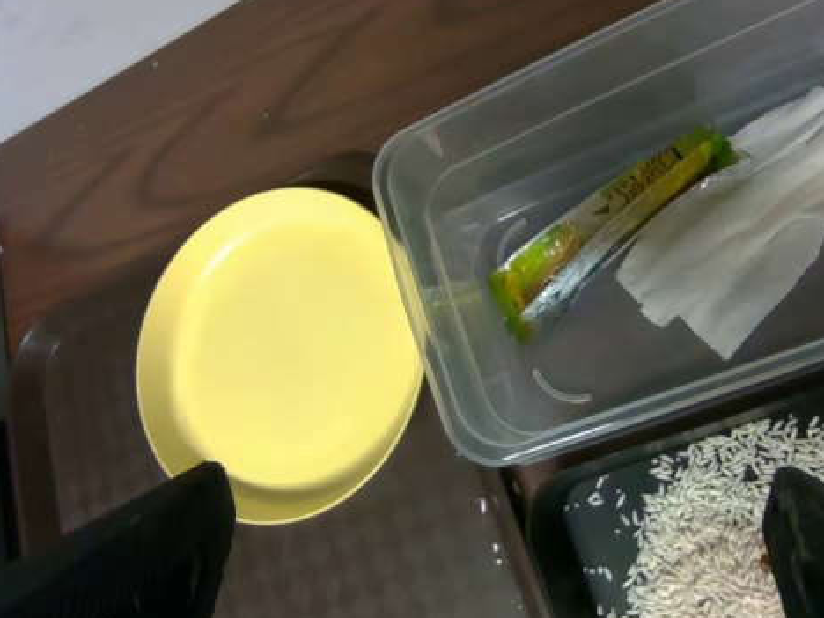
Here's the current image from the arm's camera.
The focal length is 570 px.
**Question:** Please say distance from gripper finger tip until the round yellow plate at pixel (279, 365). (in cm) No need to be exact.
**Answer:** Distance is 27 centimeters.

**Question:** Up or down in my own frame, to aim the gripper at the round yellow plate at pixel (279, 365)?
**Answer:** It's down.

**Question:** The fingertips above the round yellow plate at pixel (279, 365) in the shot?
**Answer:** No.

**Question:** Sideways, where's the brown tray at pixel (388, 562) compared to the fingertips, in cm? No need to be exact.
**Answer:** Probably 5 centimeters to the left.

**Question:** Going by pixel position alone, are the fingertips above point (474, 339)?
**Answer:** No.

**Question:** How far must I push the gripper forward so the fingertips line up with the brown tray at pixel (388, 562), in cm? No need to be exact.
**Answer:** About 14 centimeters.

